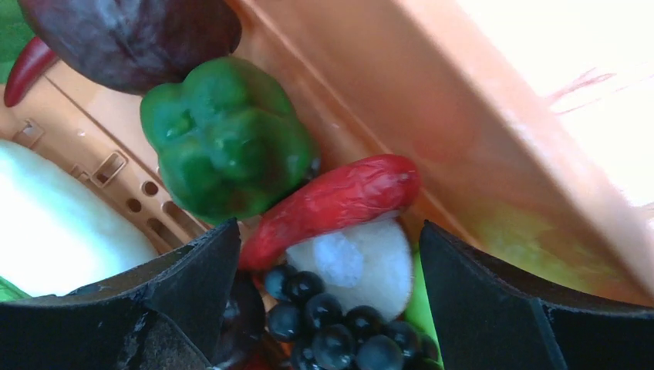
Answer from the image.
If the gripper were directly over the green pepper @ (227, 135) but should be over the red pepper @ (352, 196), which way should it shift to correct the error, right or left?
Options: left | right
right
When a scanner sweeps this picture from top to bottom, does it reach the red pepper @ (352, 196) later than the green pepper @ (227, 135)?
Options: yes | no
yes
